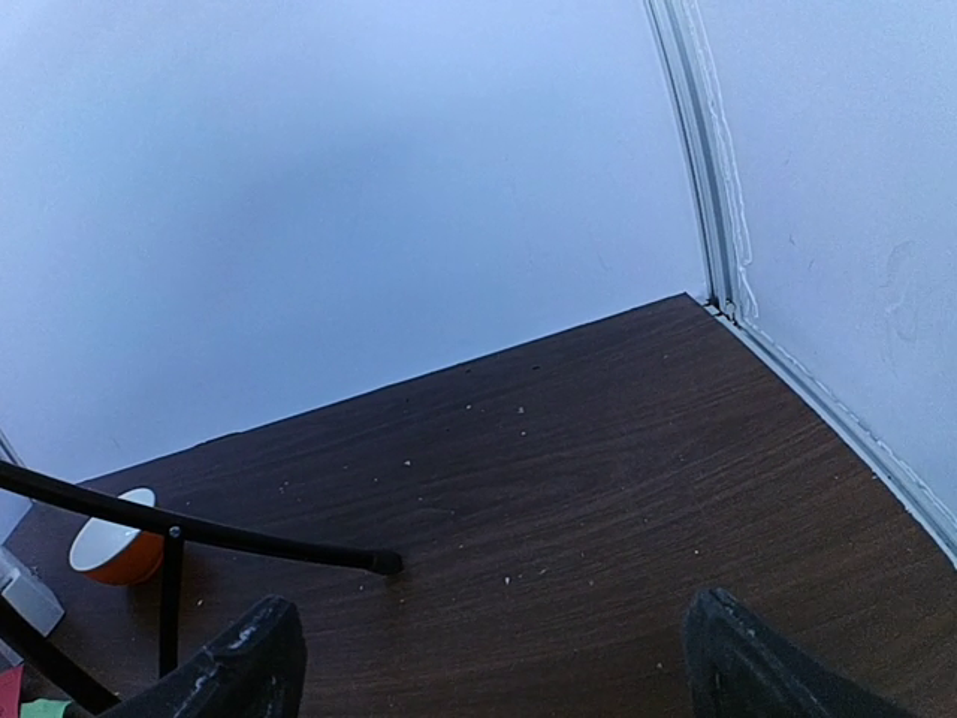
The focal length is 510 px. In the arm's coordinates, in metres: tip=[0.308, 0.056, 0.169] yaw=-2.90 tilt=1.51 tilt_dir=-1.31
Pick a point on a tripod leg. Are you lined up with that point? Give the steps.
Tripod leg: at (196, 531)
Spot straight below the gripper: below the image
Offset right in the image ≈ -0.173 m
Offset up in the image ≈ 0.101 m
Image right, in the arm's axes = (cos(yaw), sin(yaw)) = (cos(-2.90), sin(-2.90)) = (-0.971, -0.239)
Image up, in the arm's axes = (-sin(yaw), cos(yaw)) = (0.239, -0.971)
Move = offset right * image right + offset up * image up = -0.173 * (-0.971, -0.239) + 0.101 * (0.239, -0.971) = (0.192, -0.057) m
Goal = tip + move = (0.308, 0.056) + (0.192, -0.057) = (0.500, -0.001) m
Distance to move = sqrt(0.192^2 + (-0.057)^2) = 0.200 m
Lined up (within 0.02 m)? 0.200 >= 0.02, so no
